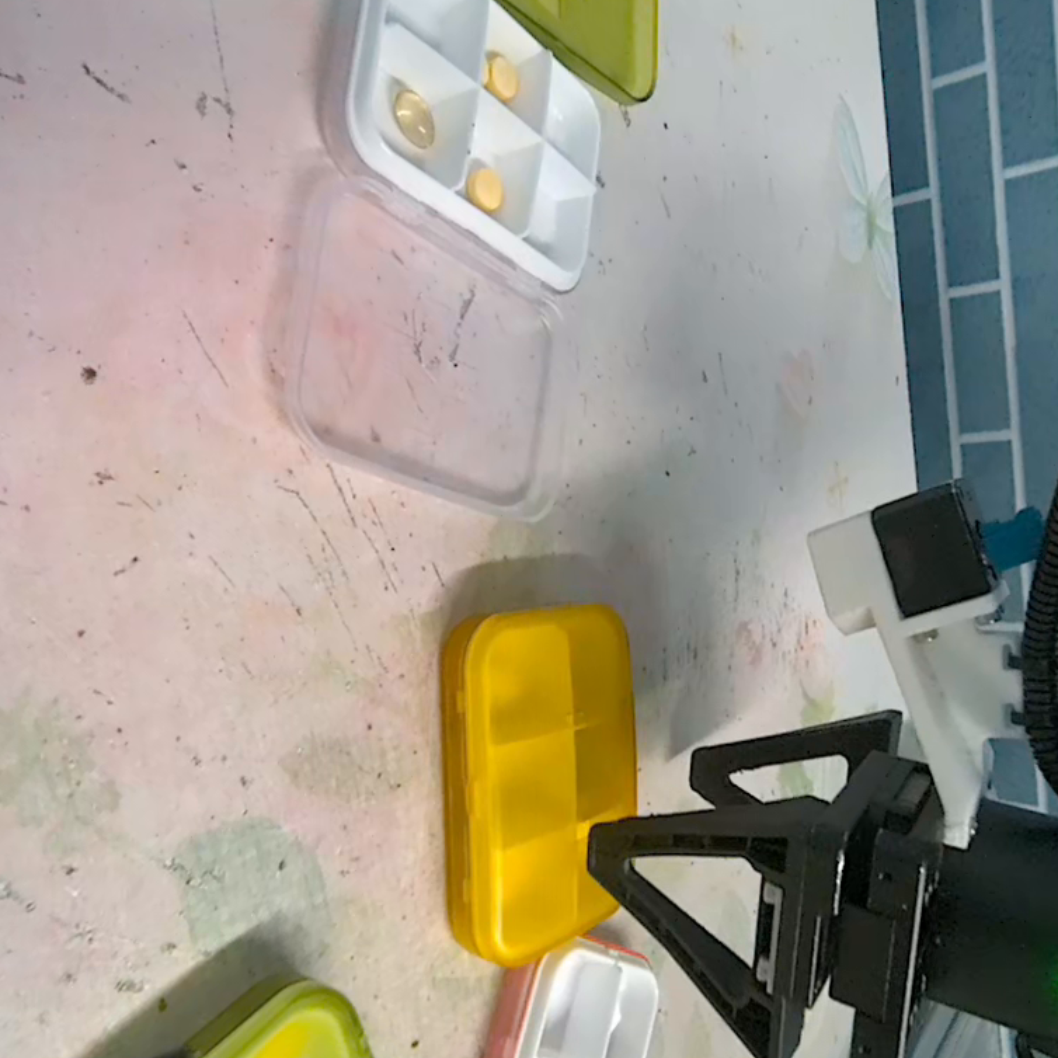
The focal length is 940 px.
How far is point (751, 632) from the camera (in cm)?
42.7
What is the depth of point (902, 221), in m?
0.641
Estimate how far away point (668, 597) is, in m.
0.373
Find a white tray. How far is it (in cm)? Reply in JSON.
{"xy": [431, 20], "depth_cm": 27.3}
